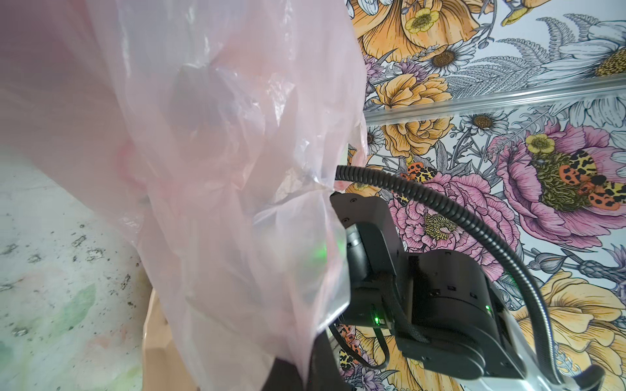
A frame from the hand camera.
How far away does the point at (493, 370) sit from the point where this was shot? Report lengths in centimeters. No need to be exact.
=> 16 cm or so.
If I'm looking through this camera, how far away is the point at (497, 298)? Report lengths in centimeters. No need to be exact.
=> 18 cm.
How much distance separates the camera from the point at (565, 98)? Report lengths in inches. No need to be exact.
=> Around 25 in.
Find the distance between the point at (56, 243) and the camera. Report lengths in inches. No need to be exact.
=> The depth is 7 in.
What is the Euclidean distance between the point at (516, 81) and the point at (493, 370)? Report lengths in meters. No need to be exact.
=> I get 0.79 m.
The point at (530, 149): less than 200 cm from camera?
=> Yes
